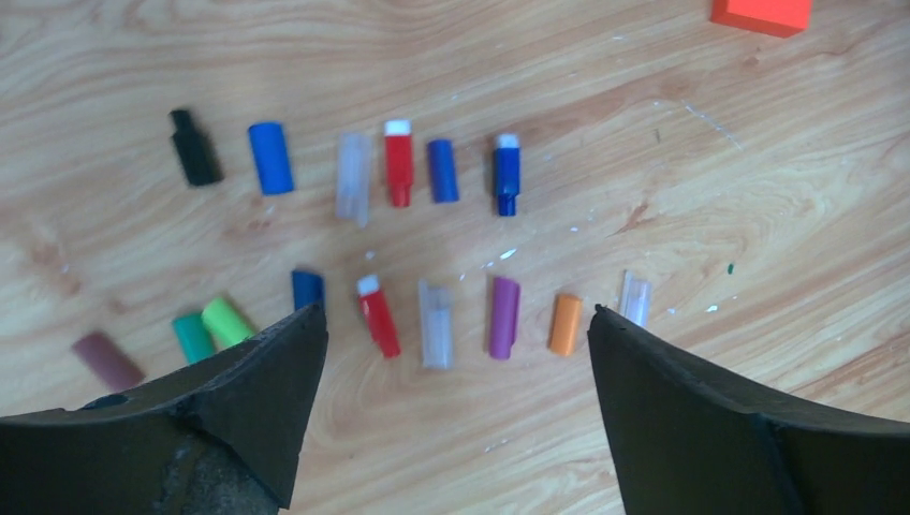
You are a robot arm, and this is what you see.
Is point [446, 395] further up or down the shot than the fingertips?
Down

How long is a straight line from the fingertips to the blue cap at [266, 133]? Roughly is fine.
Around 0.13 metres

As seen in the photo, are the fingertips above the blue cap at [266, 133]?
No

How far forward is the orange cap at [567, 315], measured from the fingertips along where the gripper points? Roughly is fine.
Around 0.05 metres

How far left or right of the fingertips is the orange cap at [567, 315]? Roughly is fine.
Right 0.05 metres

